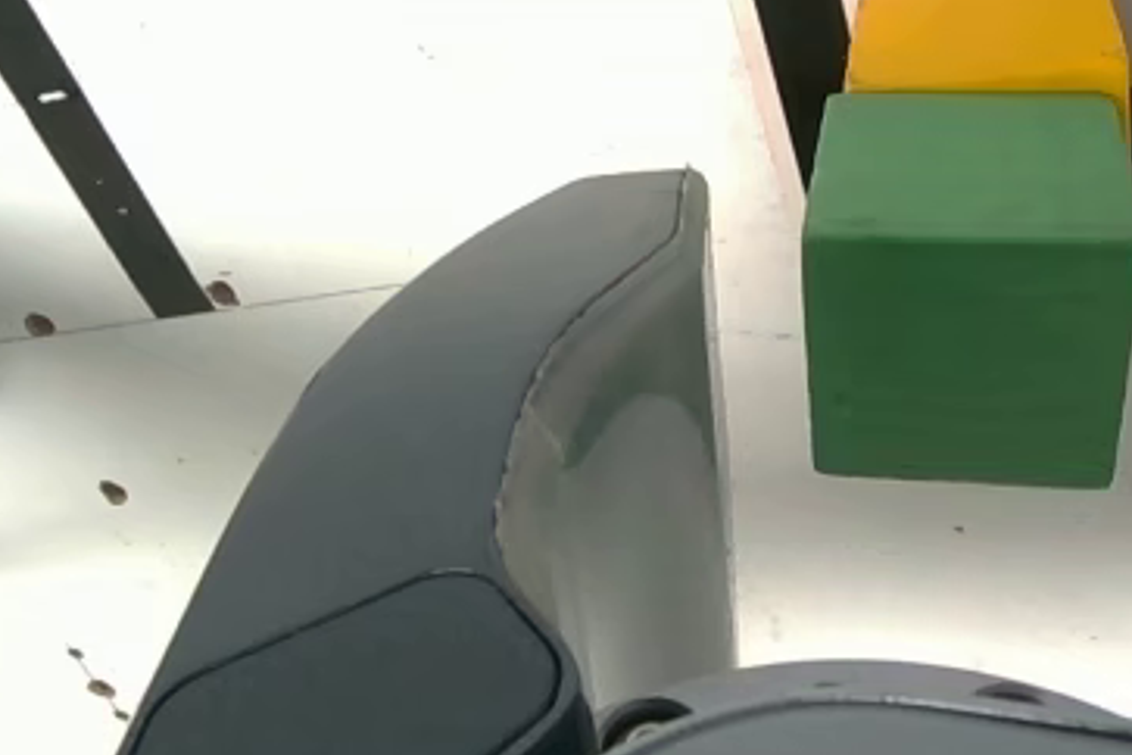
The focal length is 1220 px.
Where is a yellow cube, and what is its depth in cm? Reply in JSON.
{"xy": [1024, 29], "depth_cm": 18.3}
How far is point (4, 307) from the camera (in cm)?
35.1
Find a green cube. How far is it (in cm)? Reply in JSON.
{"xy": [974, 254], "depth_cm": 14.3}
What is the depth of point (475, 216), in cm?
30.4
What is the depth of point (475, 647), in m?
0.070
